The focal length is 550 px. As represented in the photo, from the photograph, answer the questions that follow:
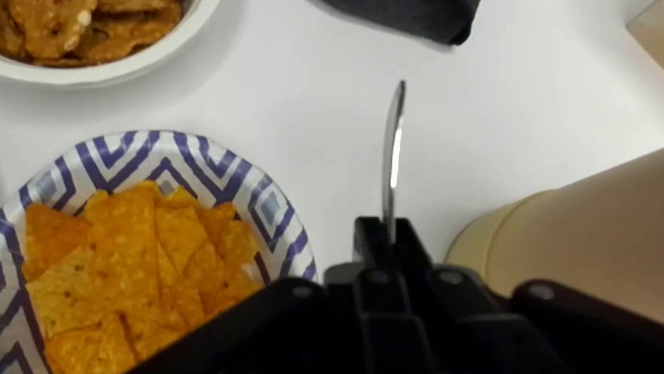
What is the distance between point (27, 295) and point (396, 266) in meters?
0.186

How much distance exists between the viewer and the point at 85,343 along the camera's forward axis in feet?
0.792

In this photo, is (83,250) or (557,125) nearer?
(83,250)

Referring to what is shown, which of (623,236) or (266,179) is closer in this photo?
(623,236)

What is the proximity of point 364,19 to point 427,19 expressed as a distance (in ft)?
0.124

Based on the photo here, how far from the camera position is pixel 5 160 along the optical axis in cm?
27.1

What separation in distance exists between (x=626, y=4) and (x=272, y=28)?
0.242 metres

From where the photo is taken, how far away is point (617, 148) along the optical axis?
14.14 inches

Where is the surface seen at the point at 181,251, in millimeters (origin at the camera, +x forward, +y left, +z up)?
(253, 71, -30)

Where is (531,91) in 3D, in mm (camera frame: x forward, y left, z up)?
(355, -122, 59)

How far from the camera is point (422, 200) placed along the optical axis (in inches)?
12.57

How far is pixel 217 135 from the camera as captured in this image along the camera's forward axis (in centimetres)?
30.0

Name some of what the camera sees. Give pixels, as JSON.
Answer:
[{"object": "thin utensil", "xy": [391, 164]}]

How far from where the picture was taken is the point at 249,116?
0.307 meters

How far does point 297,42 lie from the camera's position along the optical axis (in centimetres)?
32.5

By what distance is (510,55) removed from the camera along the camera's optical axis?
1.174ft

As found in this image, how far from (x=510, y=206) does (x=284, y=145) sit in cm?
12.2

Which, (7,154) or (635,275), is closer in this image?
(635,275)
